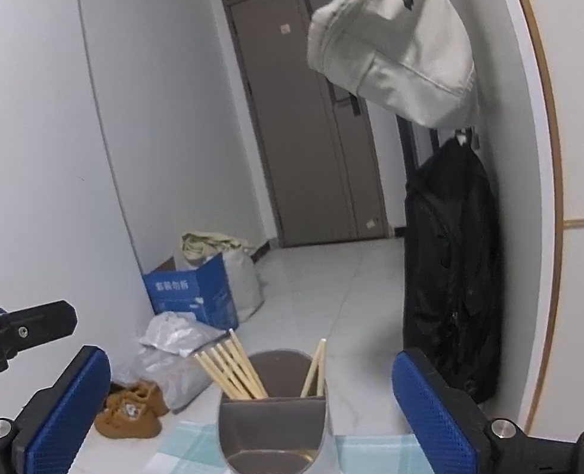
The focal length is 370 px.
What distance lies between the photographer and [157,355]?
130.7cm

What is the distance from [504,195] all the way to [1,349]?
0.528 m

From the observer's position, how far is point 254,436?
33.4 centimetres

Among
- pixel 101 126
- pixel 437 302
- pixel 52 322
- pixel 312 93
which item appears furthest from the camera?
pixel 312 93

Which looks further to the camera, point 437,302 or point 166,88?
point 166,88

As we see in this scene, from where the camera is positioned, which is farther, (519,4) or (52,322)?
(519,4)

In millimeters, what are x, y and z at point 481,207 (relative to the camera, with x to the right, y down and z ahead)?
(266, -41, 466)

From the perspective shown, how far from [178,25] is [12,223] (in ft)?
5.387

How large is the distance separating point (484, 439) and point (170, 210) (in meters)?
1.821

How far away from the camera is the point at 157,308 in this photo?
1525 mm

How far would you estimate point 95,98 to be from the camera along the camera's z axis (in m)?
1.319

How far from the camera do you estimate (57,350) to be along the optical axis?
3.433ft

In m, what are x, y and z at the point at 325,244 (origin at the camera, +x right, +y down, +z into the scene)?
(0.251, 0.058, 2.755)

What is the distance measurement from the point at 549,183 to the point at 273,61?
251.1 cm

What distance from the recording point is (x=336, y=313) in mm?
1665

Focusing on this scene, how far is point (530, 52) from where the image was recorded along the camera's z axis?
24.9cm

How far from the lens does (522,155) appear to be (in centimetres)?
32.3

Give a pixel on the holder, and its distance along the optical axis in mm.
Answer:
(282,453), 294 mm
